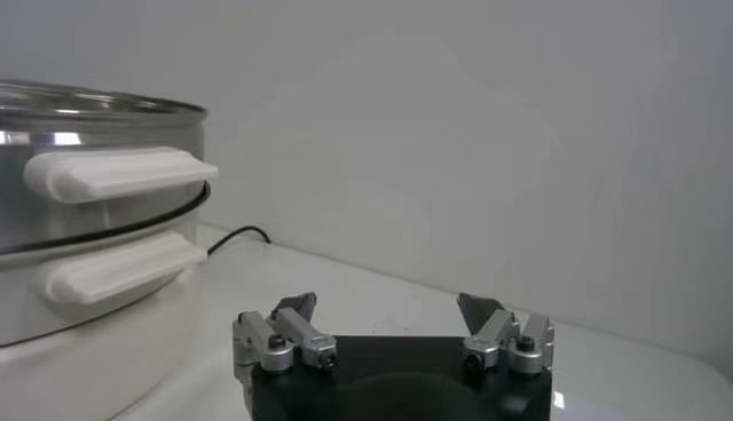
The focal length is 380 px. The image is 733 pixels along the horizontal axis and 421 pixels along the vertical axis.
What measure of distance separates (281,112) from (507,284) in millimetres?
413

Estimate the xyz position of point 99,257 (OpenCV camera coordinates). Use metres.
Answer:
(-0.153, 0.026, 0.210)

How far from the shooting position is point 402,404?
0.399 feet

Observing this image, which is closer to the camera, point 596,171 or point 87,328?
point 87,328

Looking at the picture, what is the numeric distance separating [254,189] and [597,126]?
49.2 centimetres

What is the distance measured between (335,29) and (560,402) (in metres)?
0.513

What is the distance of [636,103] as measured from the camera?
413 mm

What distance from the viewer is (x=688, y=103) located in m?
0.397

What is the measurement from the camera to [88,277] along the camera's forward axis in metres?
0.196

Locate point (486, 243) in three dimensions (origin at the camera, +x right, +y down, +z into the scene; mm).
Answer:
(156, 42, 507)

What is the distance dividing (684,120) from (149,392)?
0.584 meters

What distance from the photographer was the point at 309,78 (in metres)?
0.542

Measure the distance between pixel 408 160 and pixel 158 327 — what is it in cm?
35.4

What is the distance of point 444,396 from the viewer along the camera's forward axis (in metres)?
0.126

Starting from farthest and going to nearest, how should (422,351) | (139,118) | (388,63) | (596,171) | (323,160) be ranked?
(323,160)
(388,63)
(596,171)
(139,118)
(422,351)

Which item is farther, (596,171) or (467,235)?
(467,235)

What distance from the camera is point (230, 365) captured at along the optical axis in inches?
13.67

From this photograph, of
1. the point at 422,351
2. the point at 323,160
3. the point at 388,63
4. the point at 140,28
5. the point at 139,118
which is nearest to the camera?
the point at 422,351

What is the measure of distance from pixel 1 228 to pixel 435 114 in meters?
0.429

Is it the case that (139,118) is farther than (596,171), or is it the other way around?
(596,171)

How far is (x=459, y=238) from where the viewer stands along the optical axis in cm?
51.8

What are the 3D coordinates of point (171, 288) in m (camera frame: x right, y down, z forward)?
(-0.154, 0.059, 0.288)

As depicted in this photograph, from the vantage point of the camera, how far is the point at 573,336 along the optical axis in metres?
0.464
